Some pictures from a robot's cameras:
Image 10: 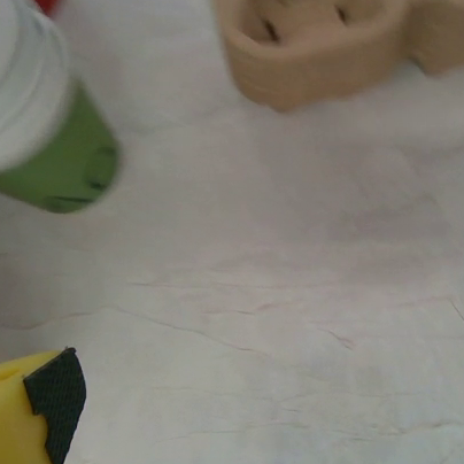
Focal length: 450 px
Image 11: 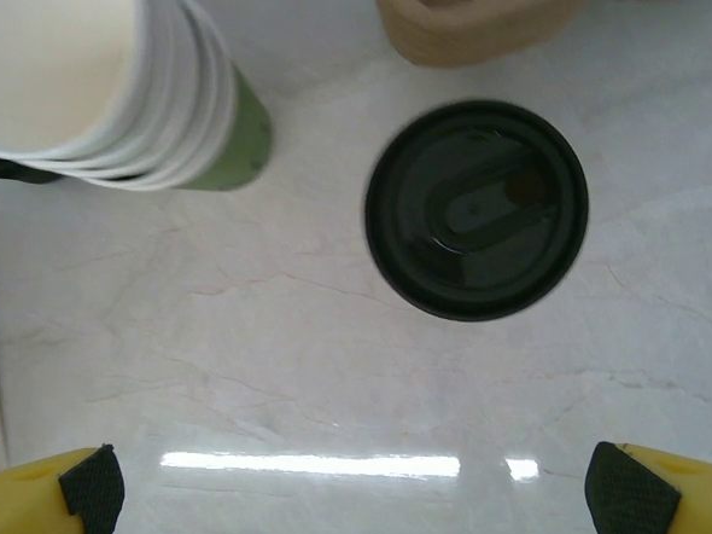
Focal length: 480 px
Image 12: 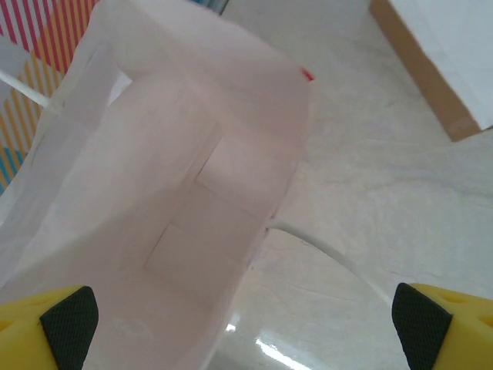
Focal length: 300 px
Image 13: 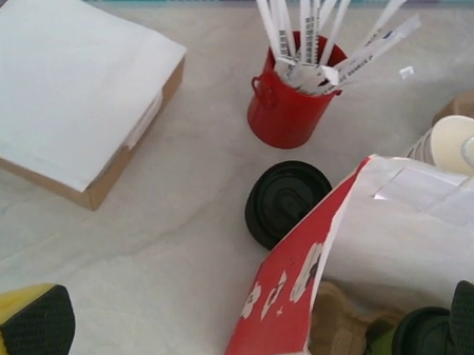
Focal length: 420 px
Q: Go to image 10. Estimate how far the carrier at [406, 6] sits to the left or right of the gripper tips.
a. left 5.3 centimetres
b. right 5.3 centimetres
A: b. right 5.3 centimetres
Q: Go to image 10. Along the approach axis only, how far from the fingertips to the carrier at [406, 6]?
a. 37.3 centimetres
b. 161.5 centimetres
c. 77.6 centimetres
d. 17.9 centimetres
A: d. 17.9 centimetres
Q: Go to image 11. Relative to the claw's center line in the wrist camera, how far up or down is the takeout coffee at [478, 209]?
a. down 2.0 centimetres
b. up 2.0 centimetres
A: b. up 2.0 centimetres
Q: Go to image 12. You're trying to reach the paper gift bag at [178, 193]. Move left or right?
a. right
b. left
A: b. left
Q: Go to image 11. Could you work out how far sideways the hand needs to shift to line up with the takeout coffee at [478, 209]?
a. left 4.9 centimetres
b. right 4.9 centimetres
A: b. right 4.9 centimetres
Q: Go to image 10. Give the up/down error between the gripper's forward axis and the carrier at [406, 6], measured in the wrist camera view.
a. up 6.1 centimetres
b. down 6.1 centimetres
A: a. up 6.1 centimetres
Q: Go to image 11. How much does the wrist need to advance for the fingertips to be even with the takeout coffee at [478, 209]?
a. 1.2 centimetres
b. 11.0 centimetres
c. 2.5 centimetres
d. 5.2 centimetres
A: b. 11.0 centimetres
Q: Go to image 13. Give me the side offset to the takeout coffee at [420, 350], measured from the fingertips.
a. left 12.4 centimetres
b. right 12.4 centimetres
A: b. right 12.4 centimetres
